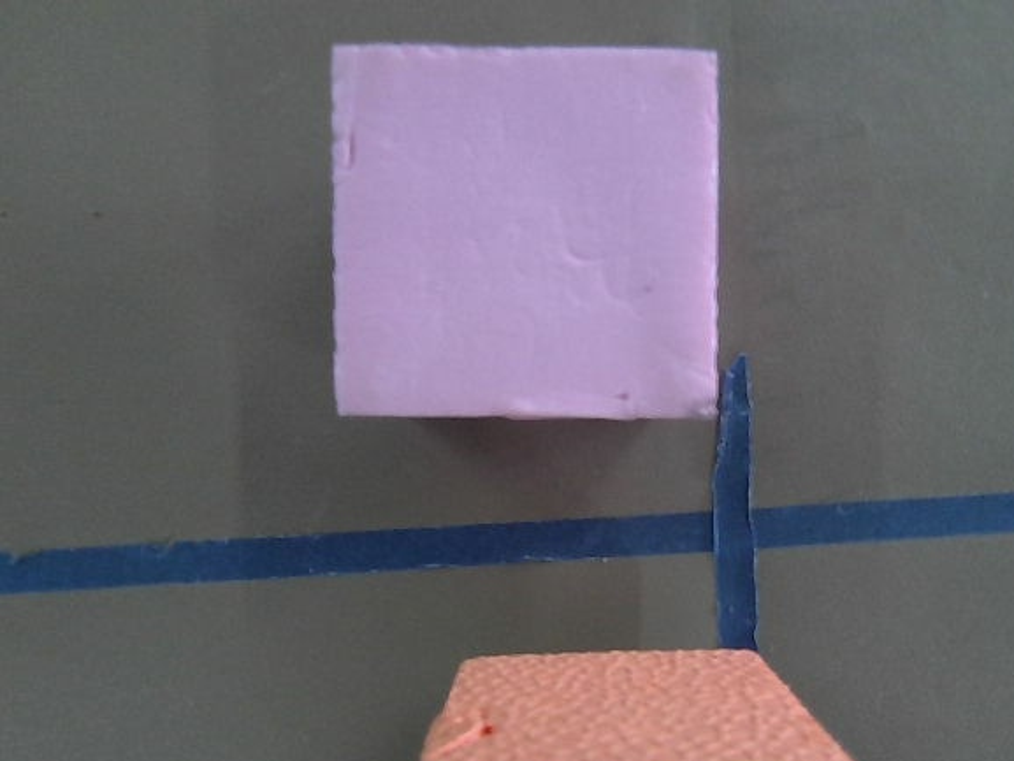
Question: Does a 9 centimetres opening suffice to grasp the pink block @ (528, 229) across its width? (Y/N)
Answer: Y.

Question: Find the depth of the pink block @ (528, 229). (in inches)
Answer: The range from the camera to the pink block @ (528, 229) is 5.1 inches.

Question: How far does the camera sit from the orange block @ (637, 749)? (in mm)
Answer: The camera is separated from the orange block @ (637, 749) by 113 millimetres.

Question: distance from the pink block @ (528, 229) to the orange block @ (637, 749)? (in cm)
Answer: The segment joining the pink block @ (528, 229) and the orange block @ (637, 749) has a length of 7.9 centimetres.

